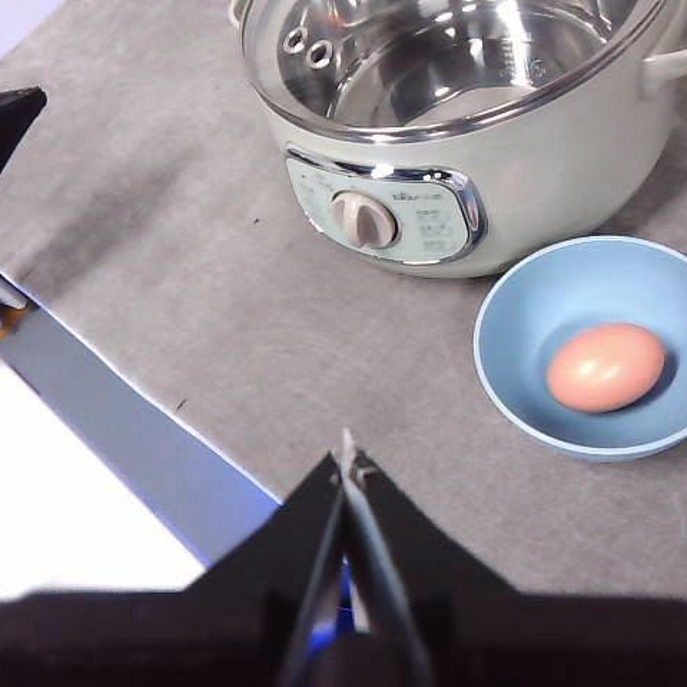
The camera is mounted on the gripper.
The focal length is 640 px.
Input: Could you estimate how far the brown egg is from the camera? (in meters) Just the number.
Output: 0.326
Input: Find the distance between the plate at pixel (508, 337) and the steamer at pixel (480, 159). (in meters) Just the number.
Output: 0.101
Input: How far is the steamer from where the picture was taken? (in meters) Just the number.
Output: 0.304
Input: The brown egg width? (in meters) Just the number.
Output: 0.059
Input: How much distance separates the camera from the plate? (in meters) Just the number.
Output: 0.355
